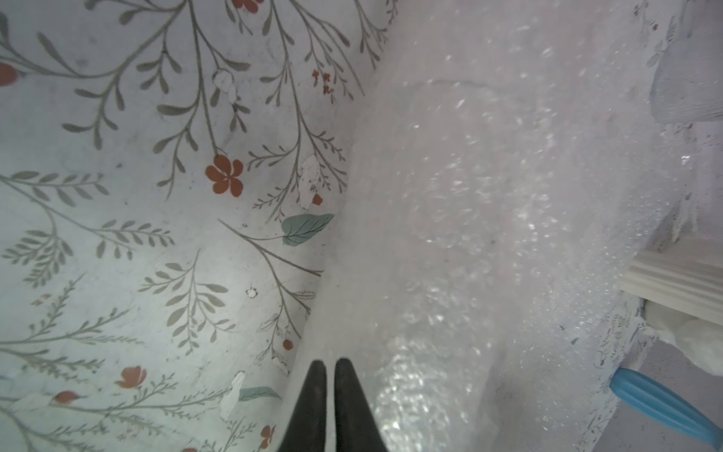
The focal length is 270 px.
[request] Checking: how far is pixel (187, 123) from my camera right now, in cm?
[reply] 10.9
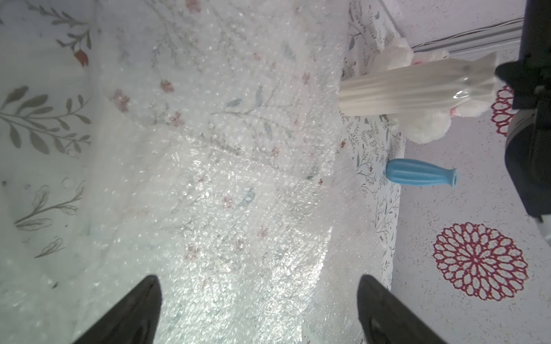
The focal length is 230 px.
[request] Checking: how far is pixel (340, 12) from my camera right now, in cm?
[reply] 33.6
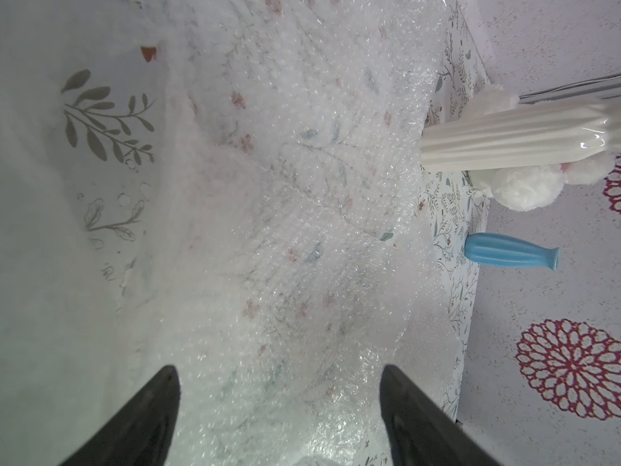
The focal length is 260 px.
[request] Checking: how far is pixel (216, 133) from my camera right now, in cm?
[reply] 15.4
